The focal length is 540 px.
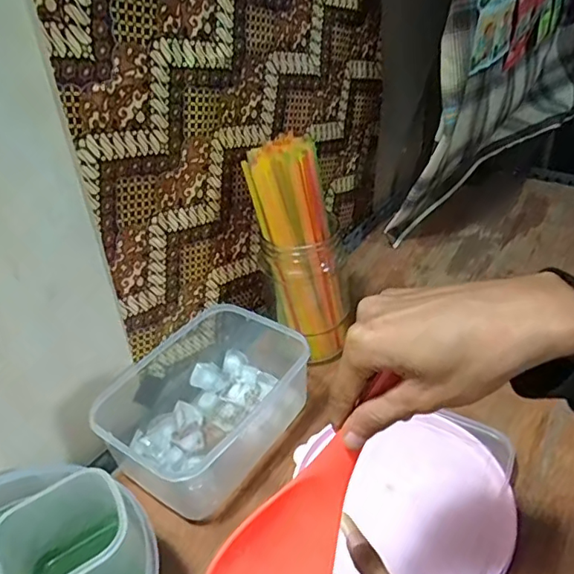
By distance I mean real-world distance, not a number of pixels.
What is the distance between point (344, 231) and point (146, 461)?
449mm

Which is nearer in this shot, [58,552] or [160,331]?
[58,552]

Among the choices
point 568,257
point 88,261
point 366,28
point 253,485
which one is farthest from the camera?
point 568,257

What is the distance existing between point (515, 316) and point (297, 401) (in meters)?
0.362

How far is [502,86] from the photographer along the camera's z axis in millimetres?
833

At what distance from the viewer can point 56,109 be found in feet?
1.307

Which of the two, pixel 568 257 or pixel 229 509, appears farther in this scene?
pixel 568 257

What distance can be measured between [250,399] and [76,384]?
174mm

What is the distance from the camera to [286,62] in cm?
58.7

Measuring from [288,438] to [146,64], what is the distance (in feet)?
1.217

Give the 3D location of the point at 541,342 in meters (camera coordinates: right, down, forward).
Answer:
(0.115, 0.025, 0.244)

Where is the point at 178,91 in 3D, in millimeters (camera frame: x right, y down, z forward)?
(-97, -175, 485)

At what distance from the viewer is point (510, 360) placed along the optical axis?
0.812 feet

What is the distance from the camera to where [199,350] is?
0.624m

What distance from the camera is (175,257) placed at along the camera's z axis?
21.60 inches

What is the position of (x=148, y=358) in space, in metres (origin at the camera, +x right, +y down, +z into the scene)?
(-0.145, 0.075, 0.565)

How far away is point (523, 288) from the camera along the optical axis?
10.11 inches

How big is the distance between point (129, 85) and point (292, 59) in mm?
219

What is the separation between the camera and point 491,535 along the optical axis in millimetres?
453

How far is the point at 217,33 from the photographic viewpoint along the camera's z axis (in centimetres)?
49.7

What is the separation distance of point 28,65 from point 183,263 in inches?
9.41

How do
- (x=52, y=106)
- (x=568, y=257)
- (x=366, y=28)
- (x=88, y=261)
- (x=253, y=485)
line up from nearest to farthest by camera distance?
1. (x=52, y=106)
2. (x=88, y=261)
3. (x=253, y=485)
4. (x=366, y=28)
5. (x=568, y=257)

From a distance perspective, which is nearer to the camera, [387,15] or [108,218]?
[108,218]
